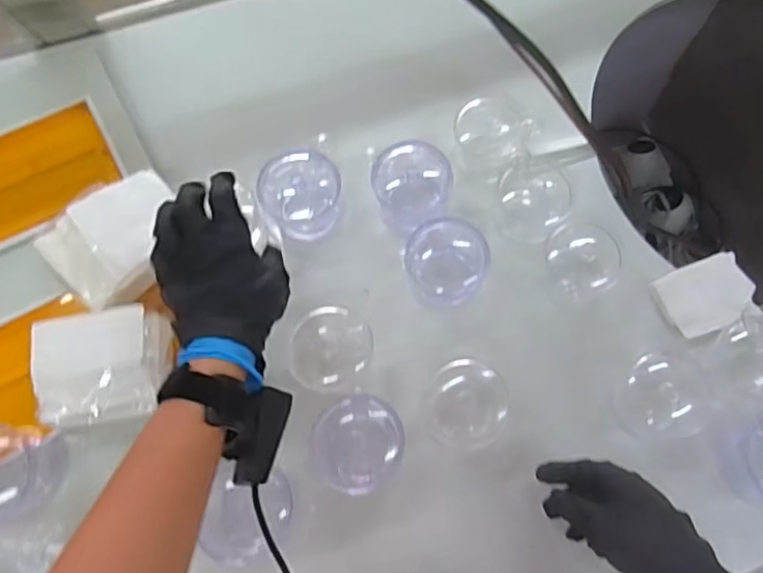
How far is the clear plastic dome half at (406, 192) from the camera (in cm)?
64.5
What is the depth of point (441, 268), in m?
0.60
